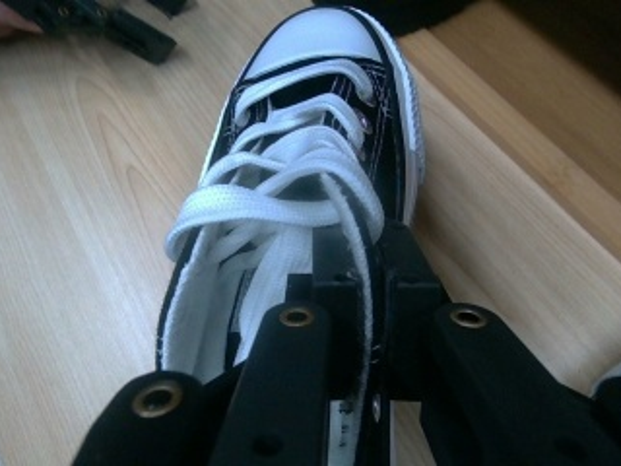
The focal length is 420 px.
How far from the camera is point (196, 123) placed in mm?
280

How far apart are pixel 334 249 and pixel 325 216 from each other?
0.02 metres

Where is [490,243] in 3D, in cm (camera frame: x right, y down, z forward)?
(10.1, 0.6, 23.5)

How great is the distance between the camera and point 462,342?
0.216 feet

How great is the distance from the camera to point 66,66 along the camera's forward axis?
0.31 m

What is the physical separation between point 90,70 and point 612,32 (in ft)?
1.19

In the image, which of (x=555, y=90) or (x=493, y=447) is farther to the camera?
(x=555, y=90)

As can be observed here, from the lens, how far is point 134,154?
0.899 ft

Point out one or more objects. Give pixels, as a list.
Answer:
- sneaker [313,146]

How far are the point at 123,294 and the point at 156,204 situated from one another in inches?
2.23

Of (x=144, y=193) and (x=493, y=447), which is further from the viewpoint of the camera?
(x=144, y=193)

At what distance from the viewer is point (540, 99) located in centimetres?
26.3

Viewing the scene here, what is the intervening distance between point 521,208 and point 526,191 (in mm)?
12

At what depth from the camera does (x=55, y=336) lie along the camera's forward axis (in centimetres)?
23.3

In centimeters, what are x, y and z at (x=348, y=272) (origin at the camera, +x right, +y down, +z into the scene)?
(0.7, 0.8, 8.4)

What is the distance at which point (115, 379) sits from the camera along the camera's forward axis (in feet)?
0.73

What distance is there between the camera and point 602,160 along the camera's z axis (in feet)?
0.80

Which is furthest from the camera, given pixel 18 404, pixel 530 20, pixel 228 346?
pixel 530 20
